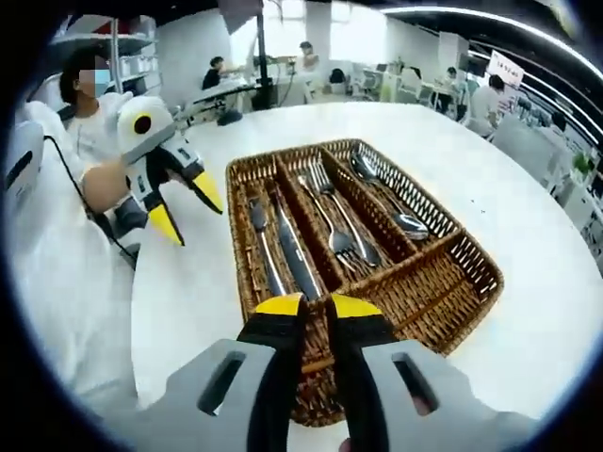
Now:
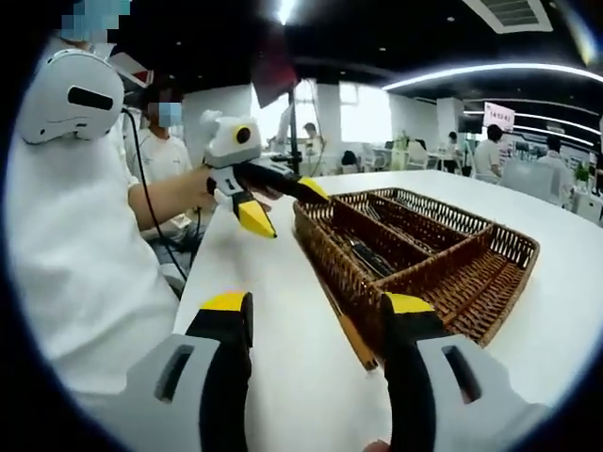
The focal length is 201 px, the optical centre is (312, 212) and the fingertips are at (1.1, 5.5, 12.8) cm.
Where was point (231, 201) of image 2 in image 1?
[143, 206]
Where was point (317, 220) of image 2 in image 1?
[256, 183]
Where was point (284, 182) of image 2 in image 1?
[185, 177]
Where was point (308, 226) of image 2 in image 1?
[237, 201]
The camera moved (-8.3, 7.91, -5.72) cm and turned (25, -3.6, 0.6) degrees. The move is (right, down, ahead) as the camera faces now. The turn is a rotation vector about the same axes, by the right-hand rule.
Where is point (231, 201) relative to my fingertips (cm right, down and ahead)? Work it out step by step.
Same point in image 1: (143, 206)
Lens distortion: large, but it mostly cancels out here
Corrected for the turn = (143, 206) rotated by (-25, 3.6, -0.6) degrees = (151, 298)
Disparity in y = 298 − 201 = 97 px
Pixels from centre = 298 − 212 = 86 px
Depth = (focal length × move down − pixels from centre × move ahead) / disparity = (201 × 7.91 − 86 × (-5.72)) / 97 = (1589.91 − (-491.92)) / 97 = 2081.83 / 97 = 21.5 cm
Right of the camera ≈ -9.2 cm
Down from the camera ≈ -1.2 cm
Offset = (right, down, depth) − fingertips = (-9.2, -1.2, 21.5) − (1.1, 5.5, 12.8) = (-10.3, -6.7, 8.7) cm
Between the fingers? no
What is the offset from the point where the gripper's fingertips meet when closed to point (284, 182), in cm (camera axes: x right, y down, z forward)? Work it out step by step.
Same point in image 1: (185, 177)
Lens distortion: too large to triangulate
Depth by eye ≈ 24.4 cm
Right of the camera = (x − centre x) × depth / focal length = (284 − 312) × 24.4 / 201 = -3.4 cm
Down from the camera = (y − centre y) × depth / focal length = (182 − 212) × 24.4 / 201 = -3.6 cm
Offset = (right, down, depth) − fingertips = (-3.4, -3.6, 24.4) − (1.1, 5.5, 12.8) = (-4.5, -9.1, 11.6) cm
Between the fingers? no
